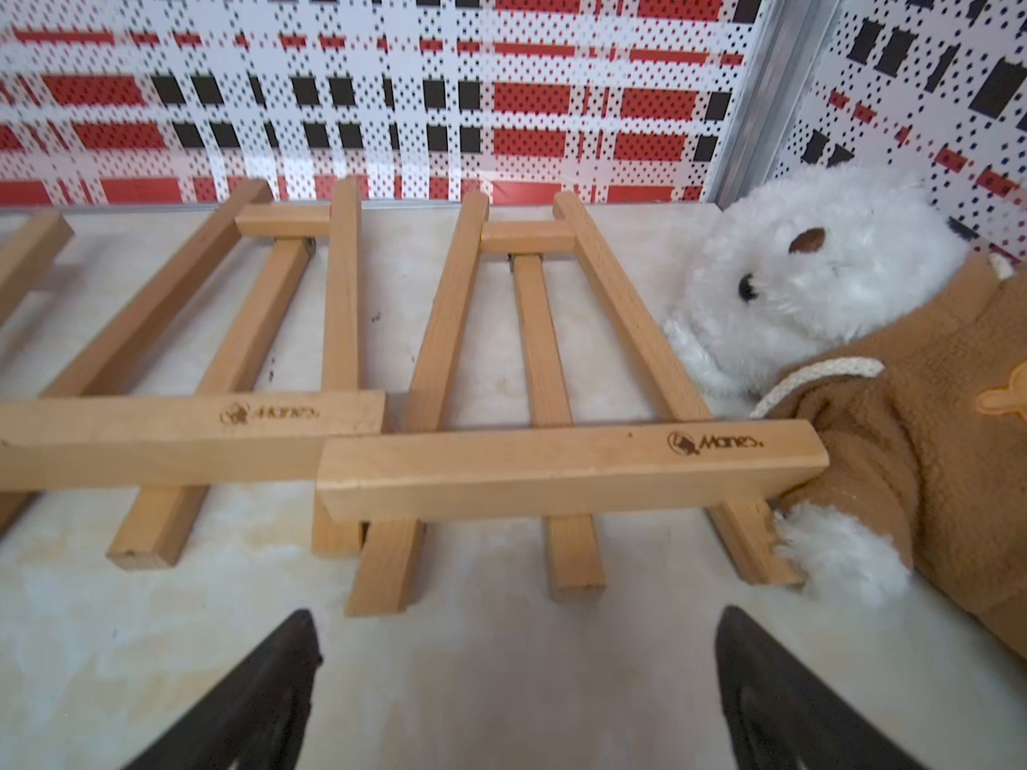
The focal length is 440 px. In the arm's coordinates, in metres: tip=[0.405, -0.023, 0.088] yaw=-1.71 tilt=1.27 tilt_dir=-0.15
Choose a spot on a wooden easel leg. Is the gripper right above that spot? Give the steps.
Wooden easel leg: pixel (577, 576)
Spot straight below the gripper: (498, 728)
Gap right in the picture ≈ 0.029 m
Gap up in the picture ≈ 0.043 m
Picture right, in the arm's axes = (cos(yaw), sin(yaw)) = (cos(-1.71), sin(-1.71)) = (-0.139, -0.990)
Picture up, in the arm's axes = (-sin(yaw), cos(yaw)) = (0.990, -0.139)
Move = gap right × picture right + gap up × picture up = 0.029 × (-0.139, -0.990) + 0.043 × (0.990, -0.139) = (0.039, -0.035) m
Target = tip + move = (0.405, -0.023) + (0.039, -0.035) = (0.444, -0.058) m
Length of the move = √(0.039² + (-0.035)²) = 0.052 m
Lined up (within 0.02 m)? 0.052 ≥ 0.02, so no
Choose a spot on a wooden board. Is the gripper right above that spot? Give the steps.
Wooden board: pixel (91, 441)
Spot straight below the gripper: (498, 728)
Gap right in the picture ≈ -0.155 m
Gap up in the picture ≈ 0.068 m
Picture right, in the arm's axes = (cos(yaw), sin(yaw)) = (cos(-1.71), sin(-1.71)) = (-0.139, -0.990)
Picture up, in the arm's axes = (-sin(yaw), cos(yaw)) = (0.990, -0.139)
Move = gap right × picture right + gap up × picture up = -0.155 × (-0.139, -0.990) + 0.068 × (0.990, -0.139) = (0.089, 0.144) m
Target = tip + move = (0.405, -0.023) + (0.089, 0.144) = (0.494, 0.121) m
Length of the move = √(0.089² + 0.144²) = 0.169 m
Lined up (within 0.02 m)? 0.169 ≥ 0.02, so no
